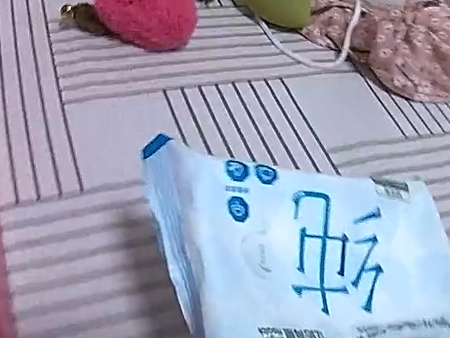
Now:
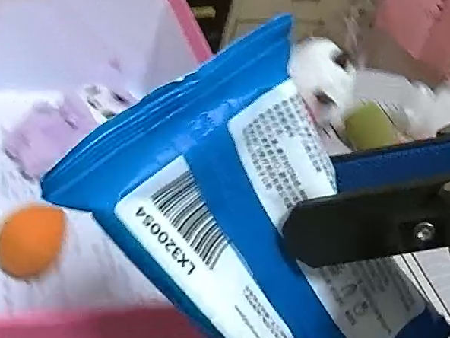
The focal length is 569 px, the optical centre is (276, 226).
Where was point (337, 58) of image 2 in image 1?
out of view
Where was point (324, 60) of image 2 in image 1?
out of view
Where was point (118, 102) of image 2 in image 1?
out of view
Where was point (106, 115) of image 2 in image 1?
out of view
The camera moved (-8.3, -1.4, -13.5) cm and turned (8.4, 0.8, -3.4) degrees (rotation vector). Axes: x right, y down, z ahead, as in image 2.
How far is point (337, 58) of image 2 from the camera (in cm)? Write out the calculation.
Same point in image 1: out of view, so can't triangulate
Depth by eye ≈ 47.2 cm
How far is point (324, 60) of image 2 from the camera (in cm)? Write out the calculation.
Same point in image 1: out of view, so can't triangulate
Depth by eye ≈ 47.1 cm
